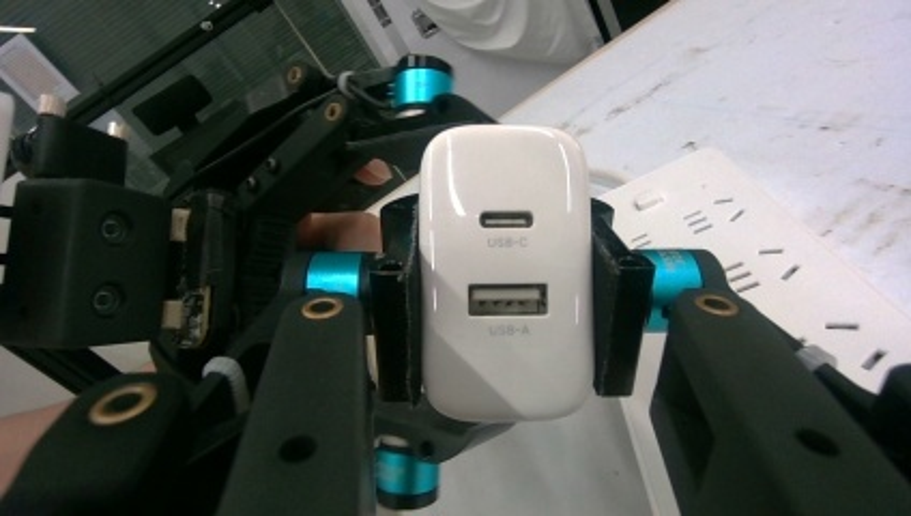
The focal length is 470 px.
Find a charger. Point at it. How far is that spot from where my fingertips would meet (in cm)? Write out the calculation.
Where the fingertips would meet: pixel (491, 284), depth ≈ 11.2 cm
Charger: pixel (505, 282), depth ≈ 9.4 cm
Forward = object depth - fingertip depth = 9.4 - 11.2 = -1.8 cm
Right of the fingertips ≈ 0.1 cm
Down from the fingertips ≈ -0.1 cm
Total distance = √(forward² + right² + down²) = √((-1.8)² + 0.1² + (-0.1)²) = 1.8 cm
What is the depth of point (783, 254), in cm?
17.2
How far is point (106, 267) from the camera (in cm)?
12.7
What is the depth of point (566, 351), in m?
0.094
